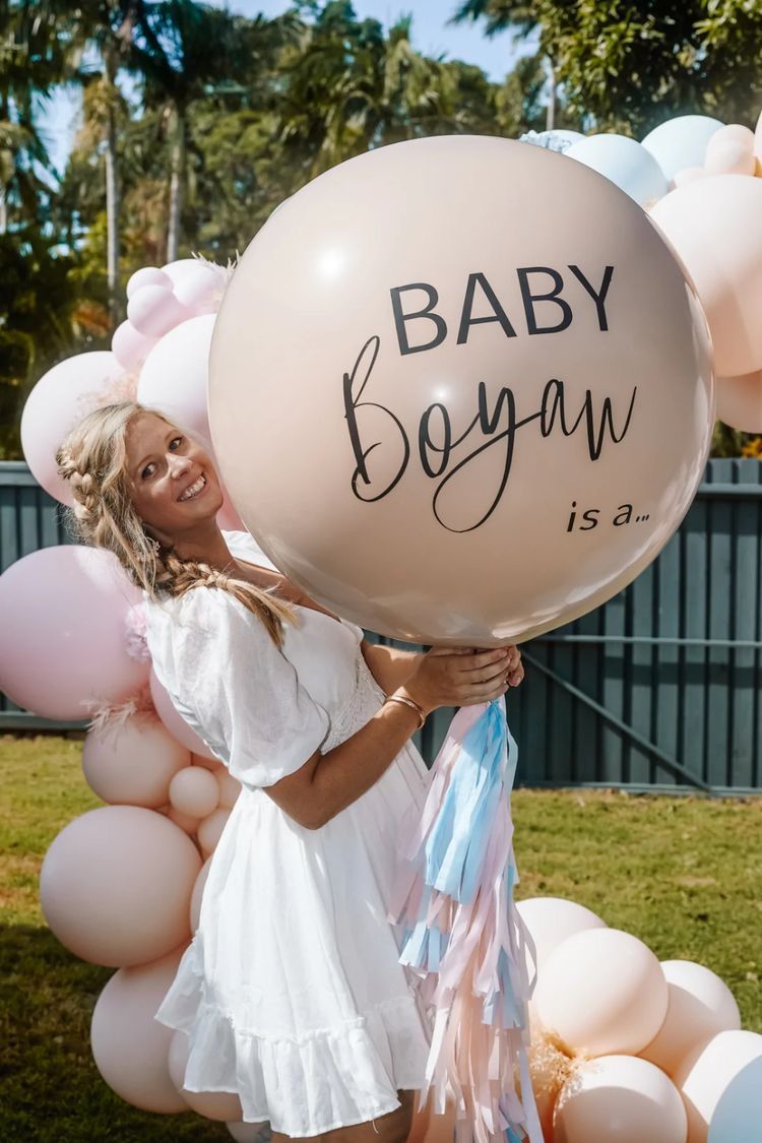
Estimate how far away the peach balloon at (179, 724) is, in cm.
251.6
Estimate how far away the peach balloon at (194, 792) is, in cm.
262.3
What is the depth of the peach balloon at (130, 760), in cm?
263.9
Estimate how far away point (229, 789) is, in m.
2.648
